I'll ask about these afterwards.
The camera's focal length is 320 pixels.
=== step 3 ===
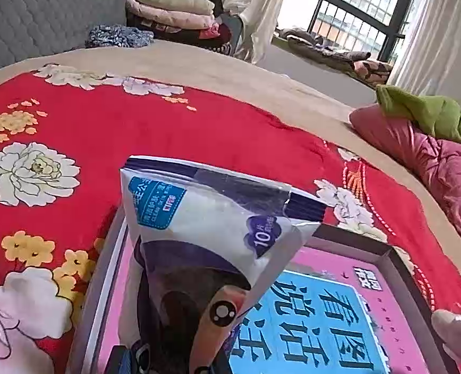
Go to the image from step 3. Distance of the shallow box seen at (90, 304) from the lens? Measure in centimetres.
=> 15.4
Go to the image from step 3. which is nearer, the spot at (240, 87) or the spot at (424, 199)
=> spot at (424, 199)
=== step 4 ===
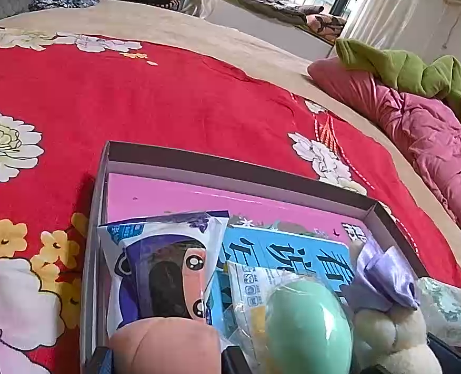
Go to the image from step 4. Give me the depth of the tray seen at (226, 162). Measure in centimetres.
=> 28.7
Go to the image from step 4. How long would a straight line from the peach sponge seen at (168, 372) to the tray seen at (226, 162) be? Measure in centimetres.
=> 21.6
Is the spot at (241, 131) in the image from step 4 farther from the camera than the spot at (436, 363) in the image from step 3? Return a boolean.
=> true
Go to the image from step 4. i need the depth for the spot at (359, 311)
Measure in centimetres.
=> 15.6
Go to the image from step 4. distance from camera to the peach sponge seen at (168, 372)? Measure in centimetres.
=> 8.7
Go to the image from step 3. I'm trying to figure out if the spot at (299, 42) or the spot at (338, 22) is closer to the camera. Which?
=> spot at (299, 42)
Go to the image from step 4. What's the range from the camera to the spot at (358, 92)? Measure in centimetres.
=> 100.7
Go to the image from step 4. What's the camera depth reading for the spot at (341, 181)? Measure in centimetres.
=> 44.3
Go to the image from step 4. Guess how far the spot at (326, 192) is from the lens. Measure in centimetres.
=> 33.6
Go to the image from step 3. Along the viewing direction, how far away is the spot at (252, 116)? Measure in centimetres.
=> 62.0
